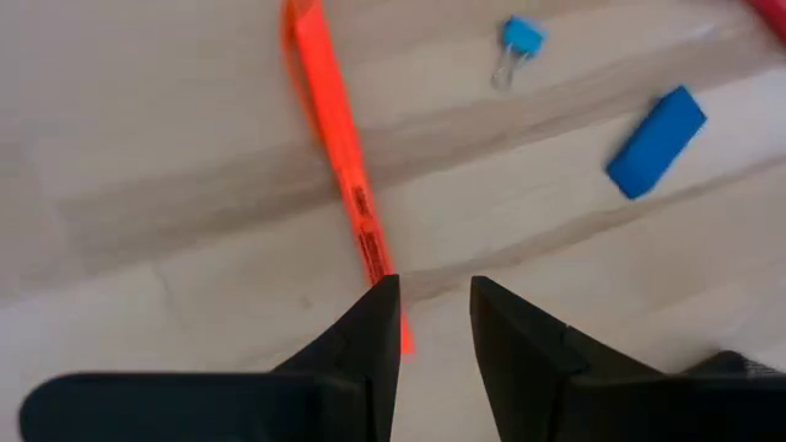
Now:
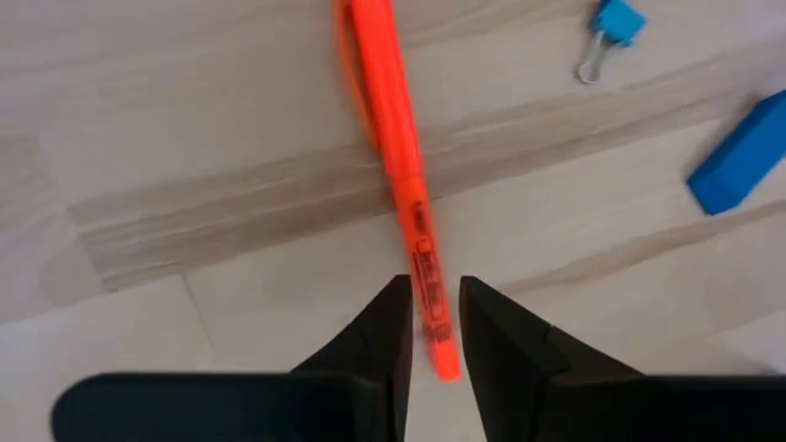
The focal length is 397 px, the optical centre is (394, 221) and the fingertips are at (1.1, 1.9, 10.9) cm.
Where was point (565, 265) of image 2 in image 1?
[503, 248]
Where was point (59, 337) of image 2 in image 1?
[45, 321]
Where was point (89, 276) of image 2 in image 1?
[73, 265]
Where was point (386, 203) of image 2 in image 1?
[333, 193]
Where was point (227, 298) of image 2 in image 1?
[196, 284]
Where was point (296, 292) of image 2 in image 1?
[257, 278]
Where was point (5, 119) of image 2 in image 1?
[5, 130]
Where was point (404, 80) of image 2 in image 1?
[341, 88]
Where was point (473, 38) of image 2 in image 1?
[401, 55]
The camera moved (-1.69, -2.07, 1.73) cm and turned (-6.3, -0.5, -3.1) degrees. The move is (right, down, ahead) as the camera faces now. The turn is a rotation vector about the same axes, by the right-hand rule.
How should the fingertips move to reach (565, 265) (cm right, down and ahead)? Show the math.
Same point in image 1: (503, 248)
Lens distortion: small
With the camera's turn undone = (503, 248) rotated by (6.3, 0.5, 3.1) degrees = (506, 210)
Disparity in x = 506 - 565 = -59 px
Pixels from centre = 506 - 394 = 112 px
Depth = (focal length · move right - pixels from centre · move ahead) / disparity = (397 · (-1.69) - 112 · 1.73) / (-59) = (-670.93 - 193.76) / (-59) = -864.69 / (-59) = 14.7 cm
Right of the camera = (x - centre x) · depth / focal length = (565 - 394) · 14.7 / 397 = 6.3 cm
Down from the camera = (y - centre y) · depth / focal length = (265 - 221) · 14.7 / 397 = 1.6 cm
From the fingertips = (right, down, depth) - fingertips = (6.3, 1.6, 14.7) - (1.1, 1.9, 10.9) = (5.2, -0.3, 3.8) cm
Would the fingertips close on that exact spot? no
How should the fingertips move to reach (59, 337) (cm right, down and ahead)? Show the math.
Same point in image 1: (45, 321)
Lens distortion: small
With the camera's turn undone = (45, 321) rotated by (6.3, 0.5, 3.1) degrees = (54, 257)
Disparity in y = 257 - 337 = -80 px
Pixels from centre = 257 - 221 = 36 px
Depth = (focal length · move down - pixels from centre · move ahead) / disparity = (397 · (-2.07) - 36 · 1.73) / (-80) = (-821.79 - 62.28) / (-80) = -884.07 / (-80) = 11.1 cm
Right of the camera = (x - centre x) · depth / focal length = (59 - 394) · 11.1 / 397 = -9.4 cm
Down from the camera = (y - centre y) · depth / focal length = (337 - 221) · 11.1 / 397 = 3.2 cm
From the fingertips = (right, down, depth) - fingertips = (-9.4, 3.2, 11.1) - (1.1, 1.9, 10.9) = (-10.5, 1.3, 0.2) cm
Would the fingertips close on that exact spot? no
